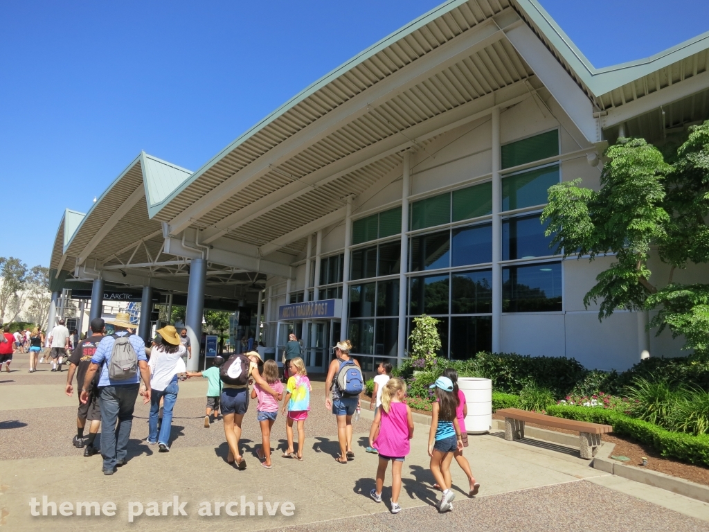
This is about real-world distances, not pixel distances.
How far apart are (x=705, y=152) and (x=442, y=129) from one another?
8245mm

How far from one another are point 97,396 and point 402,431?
4449mm

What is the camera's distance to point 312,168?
1789 cm

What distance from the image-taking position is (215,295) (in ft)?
147

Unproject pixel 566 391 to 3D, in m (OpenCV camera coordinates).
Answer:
(4.77, 2.82, 11.03)

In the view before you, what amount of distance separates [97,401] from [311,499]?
11.8ft

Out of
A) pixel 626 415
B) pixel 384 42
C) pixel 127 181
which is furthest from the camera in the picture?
pixel 127 181

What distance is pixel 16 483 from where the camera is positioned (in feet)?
18.1

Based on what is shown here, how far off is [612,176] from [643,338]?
399cm

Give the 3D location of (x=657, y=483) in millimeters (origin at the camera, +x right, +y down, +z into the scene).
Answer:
(3702, 2662, 6004)

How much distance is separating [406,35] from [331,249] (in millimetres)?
11390

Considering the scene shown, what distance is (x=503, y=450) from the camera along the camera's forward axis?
799cm

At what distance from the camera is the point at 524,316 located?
1370 centimetres

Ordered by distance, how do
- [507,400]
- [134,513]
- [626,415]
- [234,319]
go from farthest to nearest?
1. [234,319]
2. [507,400]
3. [626,415]
4. [134,513]

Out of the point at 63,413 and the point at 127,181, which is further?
the point at 127,181

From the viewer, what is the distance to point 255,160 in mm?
17375

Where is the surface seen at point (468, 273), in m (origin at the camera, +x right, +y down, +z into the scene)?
(3.60, 0.23, 15.51)

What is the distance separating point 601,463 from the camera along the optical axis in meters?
6.76

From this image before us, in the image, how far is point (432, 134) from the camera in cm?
1623

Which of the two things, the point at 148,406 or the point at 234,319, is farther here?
the point at 234,319

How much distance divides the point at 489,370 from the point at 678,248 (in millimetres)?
5078

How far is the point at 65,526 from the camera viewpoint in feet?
14.5

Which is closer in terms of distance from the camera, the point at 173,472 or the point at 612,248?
the point at 173,472
